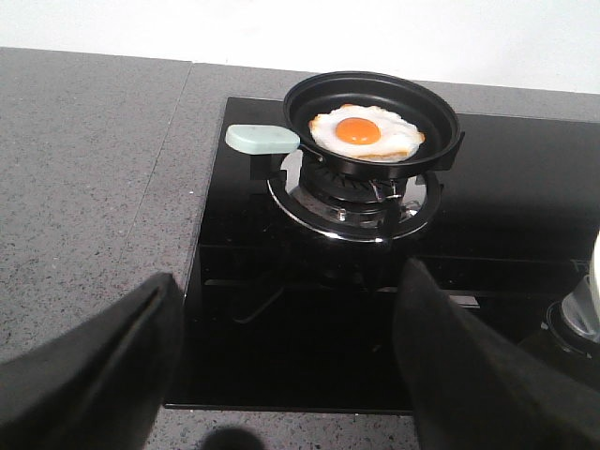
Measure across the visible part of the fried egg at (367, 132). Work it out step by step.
True span ≈ 10.5 cm
Endpoints: (310, 121), (420, 143)
Span in pixels = sqrt((420 - 310)^2 + (143 - 121)^2) = 112 px
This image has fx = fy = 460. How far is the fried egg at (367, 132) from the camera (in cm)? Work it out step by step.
Depth = focal length * true span / span in pixels = 460 * 10.5 / 112 = 43.1 cm
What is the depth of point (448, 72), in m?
0.69
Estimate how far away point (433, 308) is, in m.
0.10
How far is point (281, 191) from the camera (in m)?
0.45
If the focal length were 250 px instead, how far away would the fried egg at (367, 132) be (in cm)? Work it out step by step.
Depth = focal length * true span / span in pixels = 250 * 10.5 / 112 = 23.4 cm
